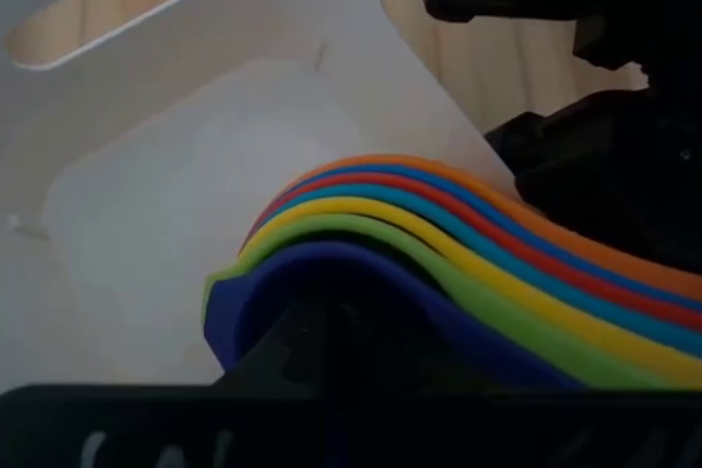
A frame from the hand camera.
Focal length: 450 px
[request] How far forward along the gripper's axis does the white basket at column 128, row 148 sit relative to the gripper's fingertips, in mm? Tell me briefly.
[reply] 75 mm or so.
[request] Is the gripper lined up with the white basket to within 51 mm? Write 1 for yes and 0 for no.
[reply] 0
